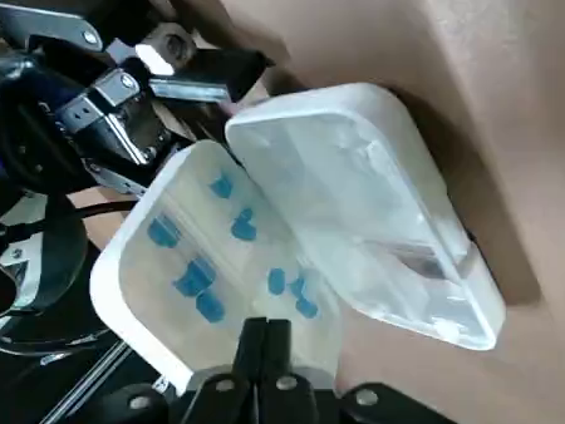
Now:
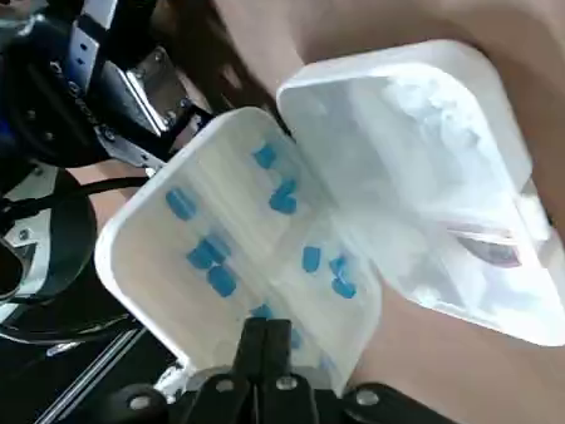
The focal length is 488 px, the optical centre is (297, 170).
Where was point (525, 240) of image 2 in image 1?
[444, 255]
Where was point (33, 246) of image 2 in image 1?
[25, 263]
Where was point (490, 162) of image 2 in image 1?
[405, 187]
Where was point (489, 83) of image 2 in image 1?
[396, 119]
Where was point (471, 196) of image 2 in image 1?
[398, 217]
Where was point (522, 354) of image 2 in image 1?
[473, 362]
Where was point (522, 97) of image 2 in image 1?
[434, 130]
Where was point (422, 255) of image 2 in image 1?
[367, 272]
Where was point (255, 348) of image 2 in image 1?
on the gripper
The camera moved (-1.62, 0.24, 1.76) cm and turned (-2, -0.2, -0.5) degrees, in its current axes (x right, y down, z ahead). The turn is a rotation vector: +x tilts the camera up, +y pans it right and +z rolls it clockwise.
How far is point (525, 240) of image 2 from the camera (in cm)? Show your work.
In image 1: (444, 255)
Lens distortion: small
Without the rotation = (444, 255) rotated by (2, 0.2, 0.5) degrees = (444, 239)
Parallax in x = 444 - 525 = -81 px
Pixels from centre = 444 - 297 = 147 px
Depth = (focal length * move right - pixels from centre * move ahead) / parallax = (488 * (-1.62) - 147 * 1.76) / (-81) = (-790.56 - 258.72) / (-81) = -1049.28 / (-81) = 13.0 cm
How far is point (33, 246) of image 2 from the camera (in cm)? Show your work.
In image 1: (25, 263)
Lens distortion: small
Without the rotation = (25, 263) rotated by (2, 0.2, 0.5) degrees = (28, 243)
Parallax in x = 28 - 33 = -5 px, too small to triangulate
Depth ~ 29.2 cm
